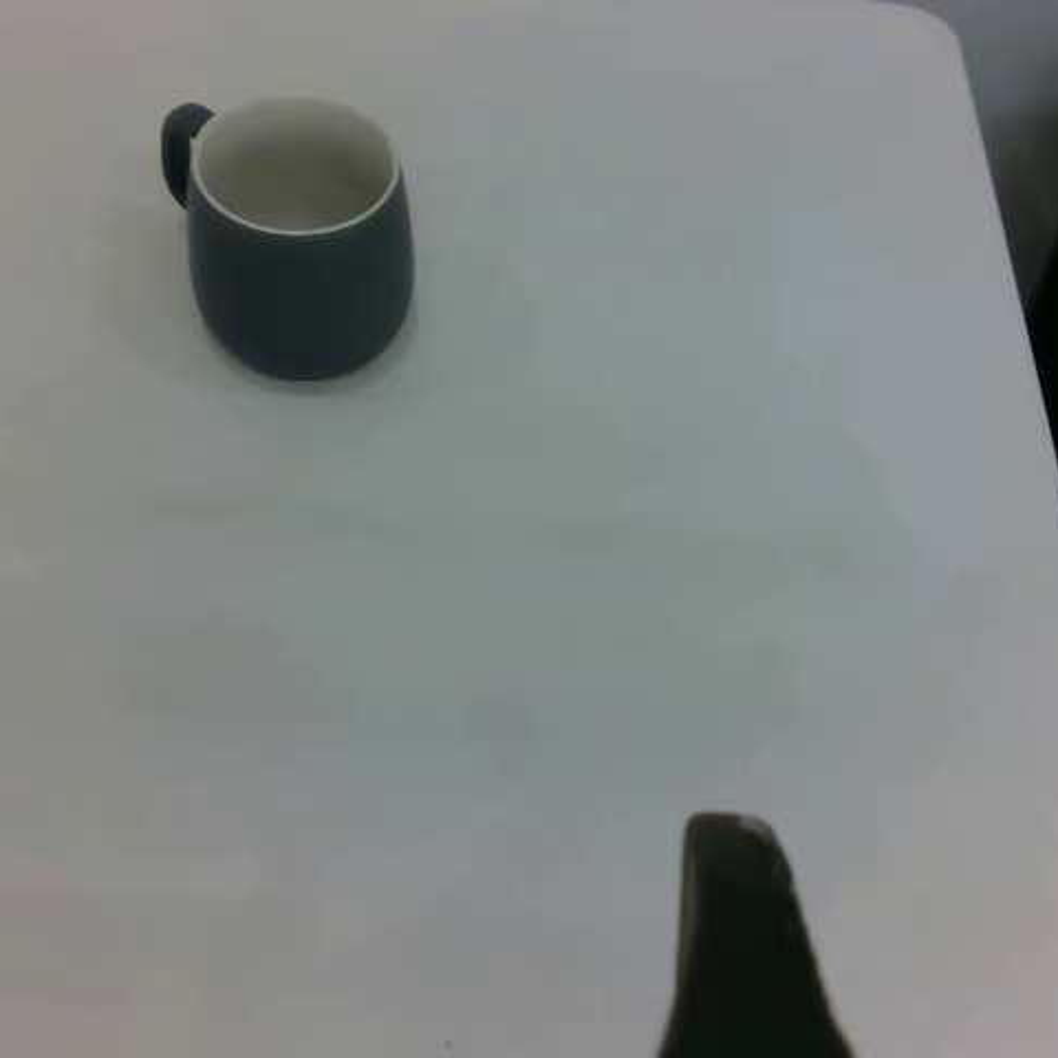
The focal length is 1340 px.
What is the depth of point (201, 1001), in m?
0.447
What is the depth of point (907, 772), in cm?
50.4
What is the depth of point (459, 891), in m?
0.471
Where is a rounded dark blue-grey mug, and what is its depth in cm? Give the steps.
Pixel: (292, 186)
Edge pixels: (273, 101), (313, 380)
Apparent size = √((313 - 273)² + (380 - 101)²) = 282 px
Actual size ≈ 11.5 cm
Distance from the camera = focal length · actual size / apparent size = 1340 · 11.5 / 282 = 54.6 cm
